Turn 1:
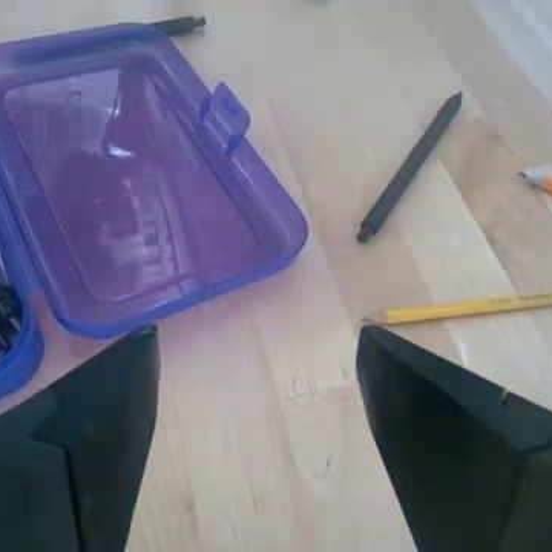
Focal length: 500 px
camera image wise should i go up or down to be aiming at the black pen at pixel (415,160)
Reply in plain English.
I'd say up.

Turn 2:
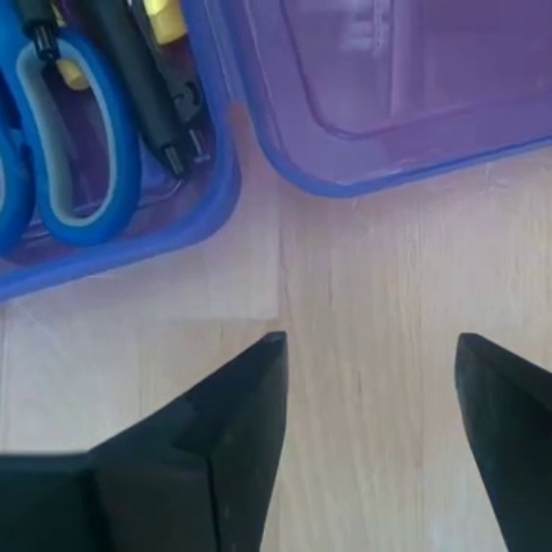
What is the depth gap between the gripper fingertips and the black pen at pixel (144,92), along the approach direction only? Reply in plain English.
I'd say 6.3 centimeters.

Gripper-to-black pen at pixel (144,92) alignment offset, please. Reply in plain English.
That's 6.6 centimeters left and 5.5 centimeters up.

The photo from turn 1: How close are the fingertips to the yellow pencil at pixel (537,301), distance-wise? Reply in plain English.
Estimated at 21.8 centimeters.

